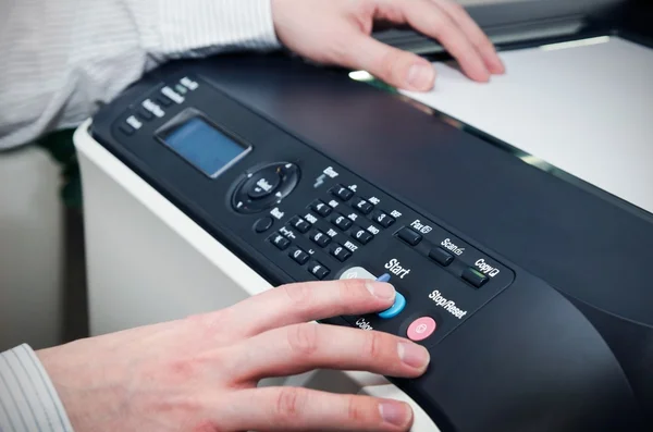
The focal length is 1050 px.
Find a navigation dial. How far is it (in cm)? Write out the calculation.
Location: (265, 187)
Opposite edges: (232, 206), (298, 168)
Size in the image = √((298 − 232)² + (206 − 168)²) = 76 px
Physical size ≈ 3.5 cm
Depth = focal length × physical size / size in the image = 1050 × 3.5 / 76 = 48.4 cm
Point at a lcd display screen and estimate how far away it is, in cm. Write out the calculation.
Location: (204, 145)
Opposite edges: (165, 131), (237, 159)
Size in the image = √((237 − 165)² + (159 − 131)²) = 77 px
Physical size ≈ 3.8 cm
Depth = focal length × physical size / size in the image = 1050 × 3.8 / 77 = 51.8 cm
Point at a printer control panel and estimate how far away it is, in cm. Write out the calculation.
Location: (302, 209)
Opposite edges: (122, 108), (481, 307)
Size in the image = √((481 − 122)² + (307 − 108)²) = 410 px
Physical size ≈ 18.2 cm
Depth = focal length × physical size / size in the image = 1050 × 18.2 / 410 = 46.6 cm
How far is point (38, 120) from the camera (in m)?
0.59
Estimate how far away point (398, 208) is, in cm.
45.4
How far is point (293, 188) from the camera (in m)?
0.47
